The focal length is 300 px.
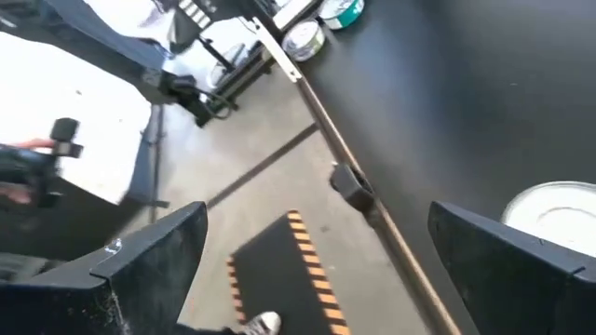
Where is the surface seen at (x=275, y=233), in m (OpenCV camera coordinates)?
(-0.101, 0.296, 1.358)

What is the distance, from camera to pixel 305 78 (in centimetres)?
59.7

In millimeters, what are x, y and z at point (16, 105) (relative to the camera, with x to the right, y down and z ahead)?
(-1809, -394, 1930)

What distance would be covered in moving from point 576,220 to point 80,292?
314 millimetres

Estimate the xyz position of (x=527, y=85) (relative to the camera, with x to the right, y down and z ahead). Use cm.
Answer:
(25.7, -9.1, 33.5)

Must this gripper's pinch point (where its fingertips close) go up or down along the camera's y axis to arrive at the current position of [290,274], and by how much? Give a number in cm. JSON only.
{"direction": "down", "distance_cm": 40.9}

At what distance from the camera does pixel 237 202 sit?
1.84 metres

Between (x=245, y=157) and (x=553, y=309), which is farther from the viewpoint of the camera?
(x=245, y=157)

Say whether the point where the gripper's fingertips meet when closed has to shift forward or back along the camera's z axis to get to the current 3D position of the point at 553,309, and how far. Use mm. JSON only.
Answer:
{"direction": "back", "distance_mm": 47}

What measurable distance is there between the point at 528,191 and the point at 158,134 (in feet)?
10.74

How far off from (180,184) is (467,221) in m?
2.51

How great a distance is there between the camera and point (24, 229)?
218.3 centimetres

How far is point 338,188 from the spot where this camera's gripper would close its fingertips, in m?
0.26

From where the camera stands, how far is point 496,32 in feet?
1.28

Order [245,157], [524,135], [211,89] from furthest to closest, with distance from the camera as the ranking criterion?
[245,157] → [211,89] → [524,135]

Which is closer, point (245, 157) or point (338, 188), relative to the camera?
point (338, 188)

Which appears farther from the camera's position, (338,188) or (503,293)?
(338,188)

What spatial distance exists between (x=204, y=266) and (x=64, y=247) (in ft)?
4.84

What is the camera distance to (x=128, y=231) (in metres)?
2.58

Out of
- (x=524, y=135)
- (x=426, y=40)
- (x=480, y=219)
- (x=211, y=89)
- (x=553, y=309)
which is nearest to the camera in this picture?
(x=553, y=309)

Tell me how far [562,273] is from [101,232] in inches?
117.03

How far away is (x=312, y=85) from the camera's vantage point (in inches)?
22.65

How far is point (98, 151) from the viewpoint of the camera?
91.38 inches

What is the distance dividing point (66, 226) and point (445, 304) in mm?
2806

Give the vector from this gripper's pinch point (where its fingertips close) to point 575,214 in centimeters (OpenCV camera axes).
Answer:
(20.9, 1.9, 12.7)

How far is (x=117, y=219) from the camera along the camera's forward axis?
2.45 m

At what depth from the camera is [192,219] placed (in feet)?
0.30
